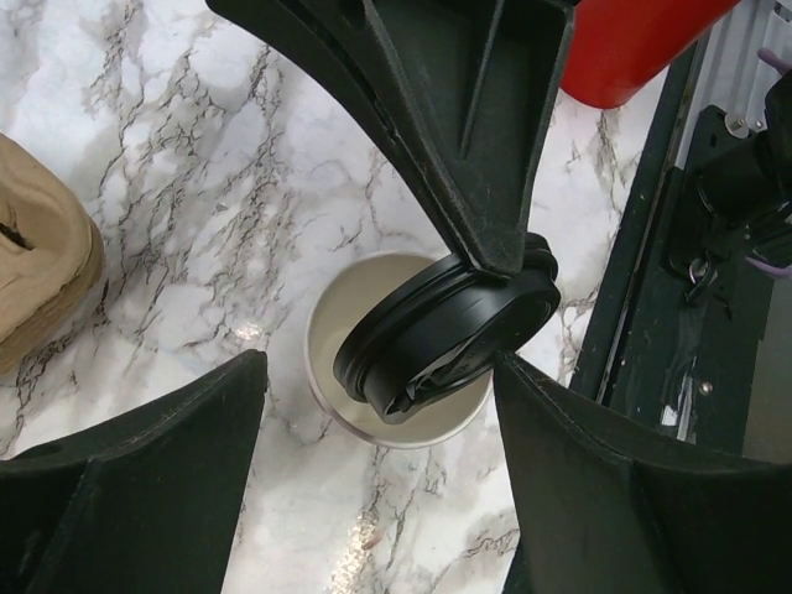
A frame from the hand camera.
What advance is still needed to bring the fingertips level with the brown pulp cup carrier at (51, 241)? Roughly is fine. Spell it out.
Ten centimetres
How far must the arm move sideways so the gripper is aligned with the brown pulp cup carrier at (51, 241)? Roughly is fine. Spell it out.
Seventeen centimetres to the left
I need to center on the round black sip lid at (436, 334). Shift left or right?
Right
